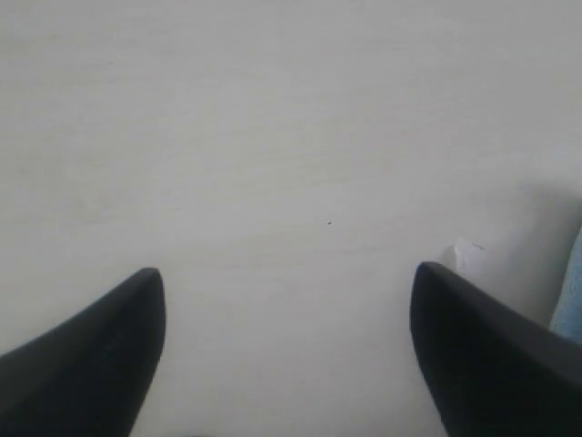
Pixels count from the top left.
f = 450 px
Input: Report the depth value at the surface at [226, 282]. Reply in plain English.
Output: Relative to the camera, the surface at [226, 282] sits at a depth of 23 centimetres.
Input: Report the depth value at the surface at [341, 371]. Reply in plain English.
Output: The distance from the camera to the surface at [341, 371] is 23 centimetres.
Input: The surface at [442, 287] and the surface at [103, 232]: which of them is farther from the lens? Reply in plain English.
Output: Comparing how far the surface at [442, 287] and the surface at [103, 232] are from the camera, the farther is the surface at [103, 232].
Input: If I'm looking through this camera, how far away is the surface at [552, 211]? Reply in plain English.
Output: From the lens, the surface at [552, 211] is about 27 centimetres away.
